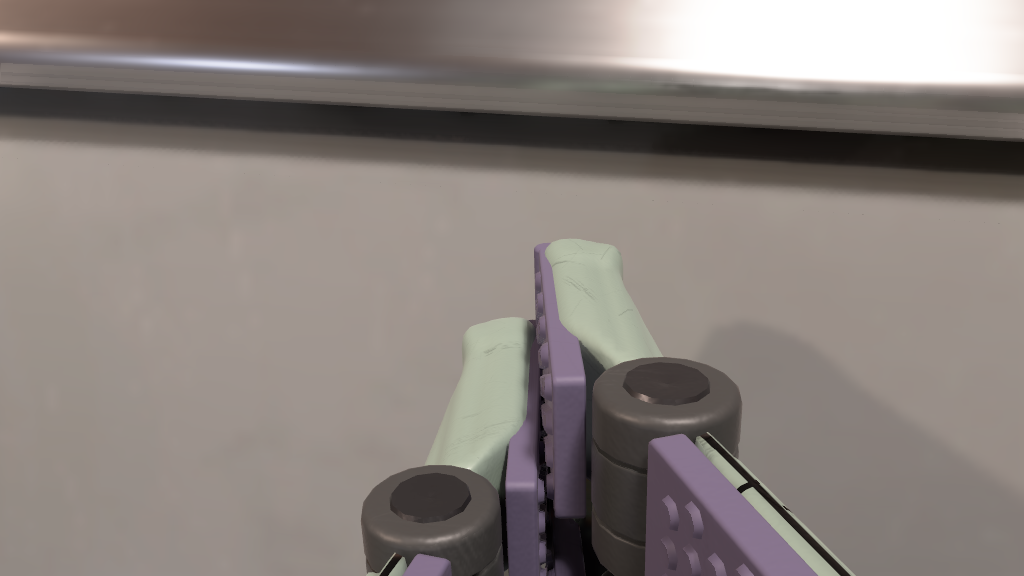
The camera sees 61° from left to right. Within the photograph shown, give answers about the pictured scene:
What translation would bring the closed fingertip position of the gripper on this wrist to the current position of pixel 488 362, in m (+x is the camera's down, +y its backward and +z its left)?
(-0.008, 0.004, 0.008)

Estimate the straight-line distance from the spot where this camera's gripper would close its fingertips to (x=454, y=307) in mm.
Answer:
38

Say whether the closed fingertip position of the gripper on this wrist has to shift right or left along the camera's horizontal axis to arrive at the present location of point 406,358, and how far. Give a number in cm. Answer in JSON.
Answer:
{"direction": "left", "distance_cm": 2.4}

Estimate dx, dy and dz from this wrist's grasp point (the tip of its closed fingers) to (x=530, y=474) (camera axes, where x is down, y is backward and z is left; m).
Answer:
(0.002, 0.031, 0.003)

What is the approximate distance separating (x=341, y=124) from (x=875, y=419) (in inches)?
4.40

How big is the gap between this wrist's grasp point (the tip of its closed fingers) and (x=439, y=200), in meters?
0.049

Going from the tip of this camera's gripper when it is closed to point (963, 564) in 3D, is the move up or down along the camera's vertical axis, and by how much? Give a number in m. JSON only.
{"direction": "down", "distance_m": 0.029}

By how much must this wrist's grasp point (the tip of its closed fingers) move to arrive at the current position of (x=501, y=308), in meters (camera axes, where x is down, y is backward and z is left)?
(-0.015, -0.030, 0.007)

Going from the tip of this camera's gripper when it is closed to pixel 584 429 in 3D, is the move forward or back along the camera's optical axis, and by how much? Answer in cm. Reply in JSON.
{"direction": "back", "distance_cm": 3.6}

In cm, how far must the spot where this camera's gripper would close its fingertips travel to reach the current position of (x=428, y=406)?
3.9

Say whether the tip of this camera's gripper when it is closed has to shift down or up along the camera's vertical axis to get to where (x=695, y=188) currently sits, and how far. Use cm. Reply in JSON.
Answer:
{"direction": "up", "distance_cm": 3.6}

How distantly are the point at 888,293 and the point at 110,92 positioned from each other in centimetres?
14.7

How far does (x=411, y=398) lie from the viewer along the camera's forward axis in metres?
0.163

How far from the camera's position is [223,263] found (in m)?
0.166

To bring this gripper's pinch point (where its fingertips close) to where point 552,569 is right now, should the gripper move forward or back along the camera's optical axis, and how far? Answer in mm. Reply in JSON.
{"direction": "back", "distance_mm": 25}

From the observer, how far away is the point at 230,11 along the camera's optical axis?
154 mm

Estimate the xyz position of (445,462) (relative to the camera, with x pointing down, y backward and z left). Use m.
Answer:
(0.021, -0.102, 0.008)

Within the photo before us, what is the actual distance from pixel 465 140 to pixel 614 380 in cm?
8.5

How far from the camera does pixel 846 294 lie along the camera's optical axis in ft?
0.491

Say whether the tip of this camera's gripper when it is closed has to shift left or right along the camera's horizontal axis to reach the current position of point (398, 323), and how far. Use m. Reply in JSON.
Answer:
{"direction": "left", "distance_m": 0.026}
